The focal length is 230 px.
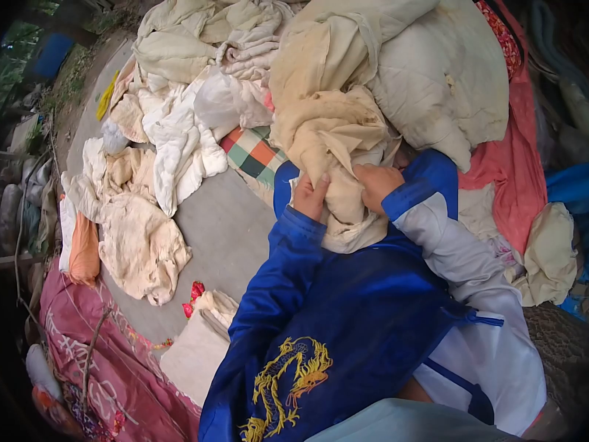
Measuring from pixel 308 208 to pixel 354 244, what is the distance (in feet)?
0.464

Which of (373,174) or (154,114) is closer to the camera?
(373,174)

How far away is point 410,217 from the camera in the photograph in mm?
354

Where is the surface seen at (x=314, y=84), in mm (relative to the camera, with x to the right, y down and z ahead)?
(45, -330, 478)

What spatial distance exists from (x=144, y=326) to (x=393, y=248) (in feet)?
6.930

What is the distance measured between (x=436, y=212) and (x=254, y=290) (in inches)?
15.00

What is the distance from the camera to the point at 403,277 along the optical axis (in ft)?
1.162

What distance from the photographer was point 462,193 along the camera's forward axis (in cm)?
80.6

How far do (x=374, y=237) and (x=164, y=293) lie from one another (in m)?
1.470

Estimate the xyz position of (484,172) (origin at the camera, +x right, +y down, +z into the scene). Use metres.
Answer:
(0.846, -0.207, 0.726)

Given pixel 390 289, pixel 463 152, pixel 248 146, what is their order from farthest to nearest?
pixel 248 146 → pixel 463 152 → pixel 390 289

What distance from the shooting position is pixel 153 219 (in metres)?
1.205

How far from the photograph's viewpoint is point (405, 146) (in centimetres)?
77.5

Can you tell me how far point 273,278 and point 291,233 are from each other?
10.0 cm

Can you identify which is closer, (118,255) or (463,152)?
(463,152)

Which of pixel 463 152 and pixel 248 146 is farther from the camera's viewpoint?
pixel 248 146

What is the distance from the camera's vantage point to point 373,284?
0.356m

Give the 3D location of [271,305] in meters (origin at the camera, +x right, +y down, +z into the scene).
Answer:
(-0.045, 0.167, 0.424)

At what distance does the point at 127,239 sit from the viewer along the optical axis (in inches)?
51.73

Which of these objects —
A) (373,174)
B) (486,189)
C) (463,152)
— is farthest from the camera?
(486,189)

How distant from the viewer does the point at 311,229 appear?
0.456 m

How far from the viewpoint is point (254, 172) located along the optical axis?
111.4 centimetres

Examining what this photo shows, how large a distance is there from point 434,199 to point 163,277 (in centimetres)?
154.0
